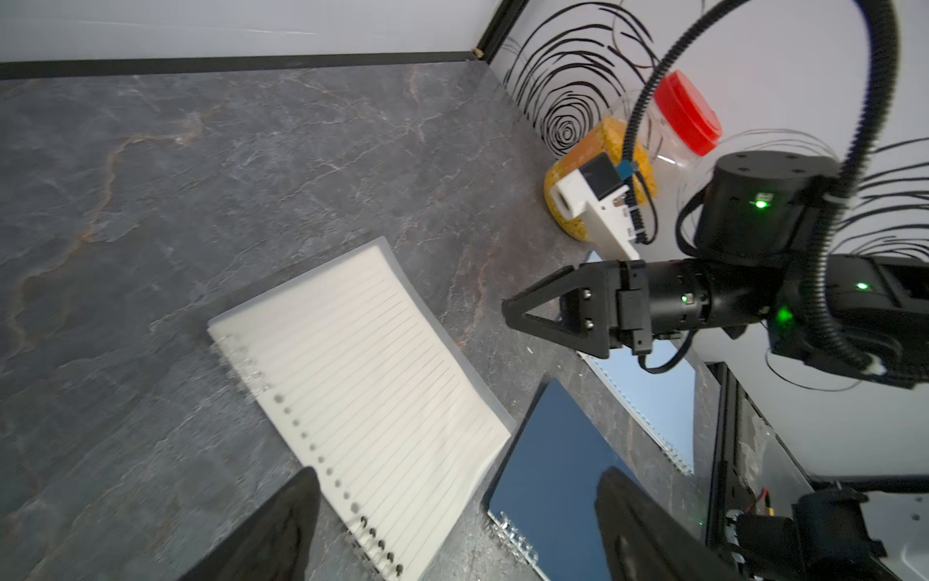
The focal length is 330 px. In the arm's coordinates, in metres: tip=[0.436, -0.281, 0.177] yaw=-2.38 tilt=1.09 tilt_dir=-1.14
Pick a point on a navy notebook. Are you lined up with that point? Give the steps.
Navy notebook: pixel (554, 478)
Spot straight below the gripper: (332, 487)
Gap right in the picture ~ 0.206 m
Gap up in the picture ~ 0.008 m
Picture right, in the arm's axes = (cos(yaw), sin(yaw)) = (cos(-2.38), sin(-2.38)) = (-0.724, -0.690)
Picture up, in the arm's axes = (-sin(yaw), cos(yaw)) = (0.690, -0.724)
Move = gap right * picture right + gap up * picture up = 0.206 * (-0.724, -0.690) + 0.008 * (0.690, -0.724) = (-0.144, -0.148) m
Target = tip + move = (0.436, -0.281) + (-0.144, -0.148) = (0.292, -0.429) m
Distance to move = sqrt((-0.144)**2 + (-0.148)**2) = 0.206 m
Lined up (within 0.02 m)? 0.206 >= 0.02, so no
